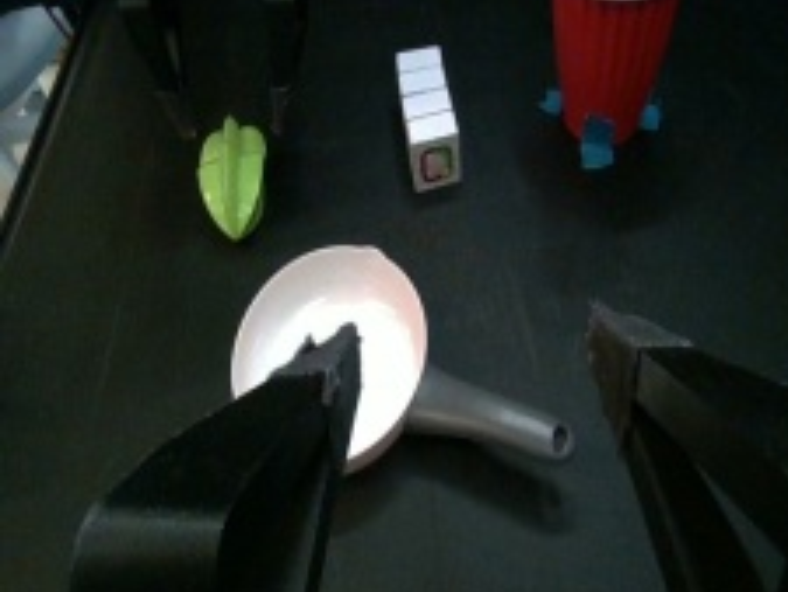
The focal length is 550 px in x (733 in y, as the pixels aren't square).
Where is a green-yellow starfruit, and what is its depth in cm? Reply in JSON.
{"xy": [239, 173], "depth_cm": 41.1}
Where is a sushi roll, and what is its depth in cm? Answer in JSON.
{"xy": [429, 117], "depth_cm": 40.7}
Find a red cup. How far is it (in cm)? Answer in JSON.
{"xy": [614, 5], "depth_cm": 34.2}
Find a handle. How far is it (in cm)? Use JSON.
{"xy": [485, 415], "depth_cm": 30.0}
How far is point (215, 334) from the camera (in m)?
0.376
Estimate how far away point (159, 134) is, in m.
0.490
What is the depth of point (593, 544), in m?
0.285
